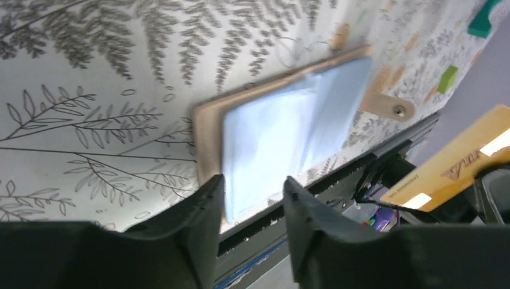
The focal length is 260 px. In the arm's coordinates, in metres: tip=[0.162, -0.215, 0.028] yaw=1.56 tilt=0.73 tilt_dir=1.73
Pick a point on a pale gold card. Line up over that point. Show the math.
Pale gold card: at (438, 180)
Where the gripper would land: (236, 165)
Offset right in the picture ≈ 0.101 m
Offset up in the picture ≈ -0.016 m
Picture right, in the arm's axes = (cos(yaw), sin(yaw)) = (cos(1.56), sin(1.56)) = (0.011, 1.000)
Picture up, in the arm's axes = (-sin(yaw), cos(yaw)) = (-1.000, 0.011)
Move = offset right × picture right + offset up × picture up = 0.101 × (0.011, 1.000) + (-0.016) × (-1.000, 0.011) = (0.017, 0.101) m
Target = tip + move = (0.162, -0.215) + (0.017, 0.101) = (0.179, -0.114) m
Distance to move = √(0.017² + 0.101²) = 0.102 m
Lined up to begin with (within 0.02 m)? 0.102 ≥ 0.02, so no
